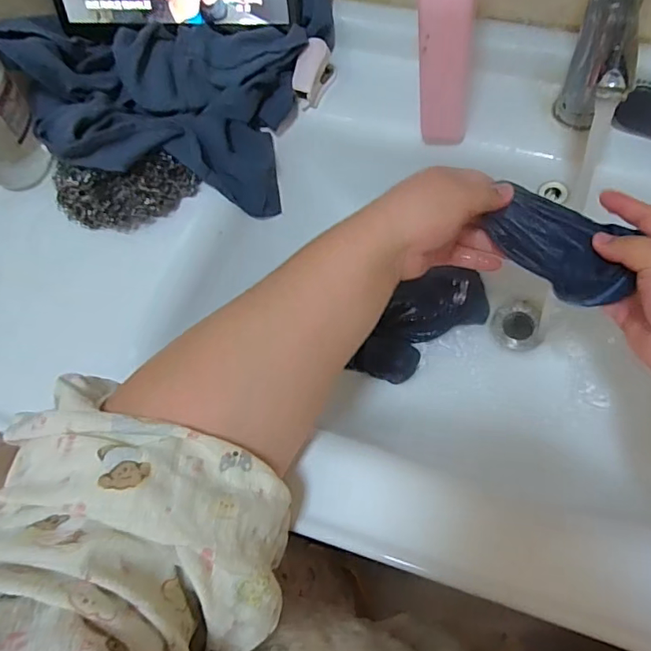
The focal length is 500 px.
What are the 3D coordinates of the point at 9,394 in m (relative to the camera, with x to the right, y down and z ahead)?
(-0.256, 0.059, 0.466)

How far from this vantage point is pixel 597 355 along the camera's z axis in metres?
0.474

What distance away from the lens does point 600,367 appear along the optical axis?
1.540 ft

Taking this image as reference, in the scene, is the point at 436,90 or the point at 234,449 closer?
the point at 234,449

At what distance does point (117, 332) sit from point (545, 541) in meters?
0.395

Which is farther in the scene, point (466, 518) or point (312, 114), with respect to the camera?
point (312, 114)

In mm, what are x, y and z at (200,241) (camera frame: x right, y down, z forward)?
(-107, -75, 481)

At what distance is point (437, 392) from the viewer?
1.610 feet

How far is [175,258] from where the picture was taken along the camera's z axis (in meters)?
0.480

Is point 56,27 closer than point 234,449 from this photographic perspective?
No

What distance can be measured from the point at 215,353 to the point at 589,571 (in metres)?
0.285

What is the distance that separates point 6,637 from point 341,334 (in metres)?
0.215

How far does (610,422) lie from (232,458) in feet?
1.179

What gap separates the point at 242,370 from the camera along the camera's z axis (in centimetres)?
30.5

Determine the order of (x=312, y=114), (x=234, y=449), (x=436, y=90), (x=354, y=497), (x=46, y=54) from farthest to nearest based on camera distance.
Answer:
(x=312, y=114)
(x=46, y=54)
(x=436, y=90)
(x=354, y=497)
(x=234, y=449)

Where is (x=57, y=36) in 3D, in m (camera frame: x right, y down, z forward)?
(-0.224, -0.249, 0.480)

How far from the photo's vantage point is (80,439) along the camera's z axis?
0.885 feet

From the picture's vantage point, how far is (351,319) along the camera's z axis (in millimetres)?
341

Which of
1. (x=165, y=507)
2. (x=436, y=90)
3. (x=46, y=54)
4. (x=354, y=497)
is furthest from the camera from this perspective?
(x=46, y=54)

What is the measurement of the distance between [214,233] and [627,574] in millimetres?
428

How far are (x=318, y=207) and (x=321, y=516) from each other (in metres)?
0.331

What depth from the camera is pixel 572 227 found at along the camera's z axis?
0.357 meters

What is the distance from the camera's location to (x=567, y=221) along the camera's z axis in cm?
36.2
